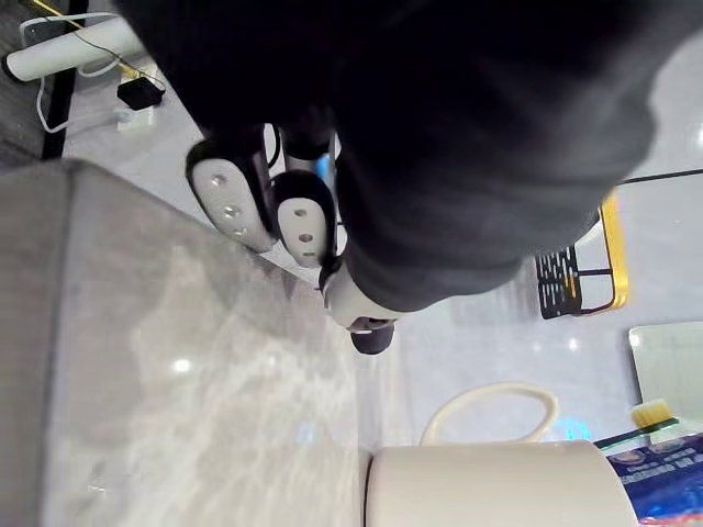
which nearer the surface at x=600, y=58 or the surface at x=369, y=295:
the surface at x=600, y=58
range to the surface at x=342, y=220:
7.4cm
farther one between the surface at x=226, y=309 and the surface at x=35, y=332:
the surface at x=226, y=309
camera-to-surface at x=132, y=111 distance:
71.8cm
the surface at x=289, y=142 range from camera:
9.1cm
